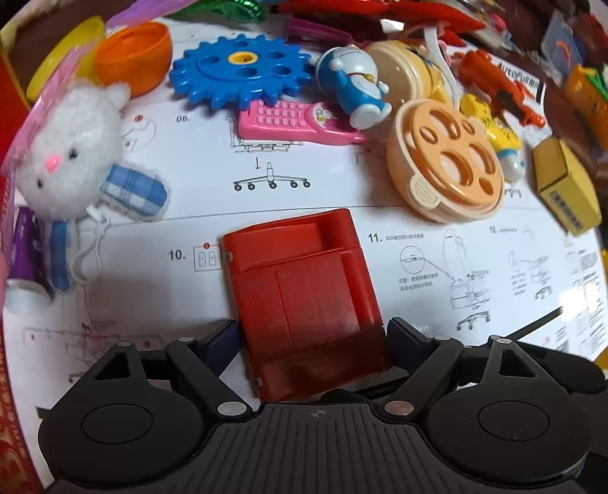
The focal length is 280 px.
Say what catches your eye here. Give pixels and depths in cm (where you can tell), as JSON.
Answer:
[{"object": "white plush rabbit", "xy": [72, 152]}, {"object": "white instruction sheet", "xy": [182, 228], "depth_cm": 16.7}]

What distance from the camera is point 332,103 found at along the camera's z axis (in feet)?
0.665

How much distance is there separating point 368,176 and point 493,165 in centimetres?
11.0

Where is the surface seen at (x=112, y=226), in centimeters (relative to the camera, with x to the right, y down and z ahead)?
(-13.5, -2.2, 15.3)

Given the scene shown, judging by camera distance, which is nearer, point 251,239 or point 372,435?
point 372,435

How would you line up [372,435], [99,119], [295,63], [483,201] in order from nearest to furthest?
[372,435] < [99,119] < [483,201] < [295,63]

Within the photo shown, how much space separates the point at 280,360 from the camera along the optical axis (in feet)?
0.453

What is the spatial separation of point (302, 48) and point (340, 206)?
18.2 cm

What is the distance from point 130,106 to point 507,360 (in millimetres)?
292

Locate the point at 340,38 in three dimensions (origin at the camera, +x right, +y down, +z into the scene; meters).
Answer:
(0.024, -0.208, 0.207)

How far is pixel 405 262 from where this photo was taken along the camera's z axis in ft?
0.658

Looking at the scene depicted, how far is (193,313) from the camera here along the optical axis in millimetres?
156

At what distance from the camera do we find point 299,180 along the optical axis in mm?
195

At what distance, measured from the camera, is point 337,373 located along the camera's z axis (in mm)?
140

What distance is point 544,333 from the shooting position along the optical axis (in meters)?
0.230

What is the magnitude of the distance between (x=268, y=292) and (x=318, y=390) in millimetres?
58

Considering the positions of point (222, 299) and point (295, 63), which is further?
point (295, 63)

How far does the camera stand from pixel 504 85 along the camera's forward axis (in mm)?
243
